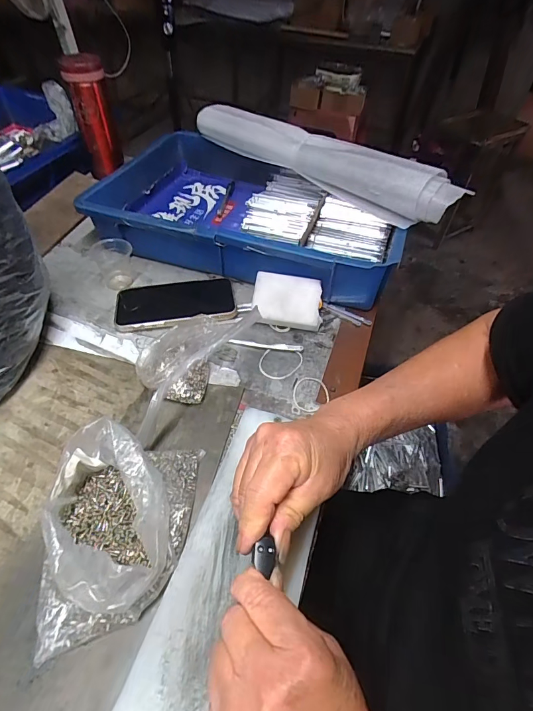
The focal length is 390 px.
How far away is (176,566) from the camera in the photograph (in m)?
0.296

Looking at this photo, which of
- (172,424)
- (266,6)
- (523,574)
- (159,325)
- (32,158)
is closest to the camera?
(523,574)

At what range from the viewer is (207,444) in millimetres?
372

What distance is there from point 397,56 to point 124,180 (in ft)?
3.918

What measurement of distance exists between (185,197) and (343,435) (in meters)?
0.540

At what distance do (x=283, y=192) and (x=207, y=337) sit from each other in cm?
31.5

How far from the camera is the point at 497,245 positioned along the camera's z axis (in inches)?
64.76

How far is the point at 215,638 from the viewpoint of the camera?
26.9cm

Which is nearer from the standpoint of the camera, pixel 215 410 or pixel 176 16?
pixel 215 410

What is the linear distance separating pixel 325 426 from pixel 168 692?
195 mm

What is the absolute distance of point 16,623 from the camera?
0.913 feet

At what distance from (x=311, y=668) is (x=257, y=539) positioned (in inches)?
2.80

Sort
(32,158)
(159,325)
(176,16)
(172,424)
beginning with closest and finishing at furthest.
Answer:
(172,424), (159,325), (32,158), (176,16)

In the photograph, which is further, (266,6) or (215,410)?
(266,6)

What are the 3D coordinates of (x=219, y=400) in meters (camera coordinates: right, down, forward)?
(-0.049, 0.046, 0.408)

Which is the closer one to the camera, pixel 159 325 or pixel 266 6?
pixel 159 325

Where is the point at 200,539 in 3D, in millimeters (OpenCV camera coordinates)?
(-52, 145, 311)

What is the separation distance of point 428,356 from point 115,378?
31.3 centimetres

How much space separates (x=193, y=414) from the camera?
1.302 ft

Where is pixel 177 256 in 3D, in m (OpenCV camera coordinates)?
(-0.120, -0.133, 0.529)

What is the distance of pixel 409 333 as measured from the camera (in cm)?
132.5

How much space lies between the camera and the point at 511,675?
18.5 cm

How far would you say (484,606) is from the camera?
20.9 cm
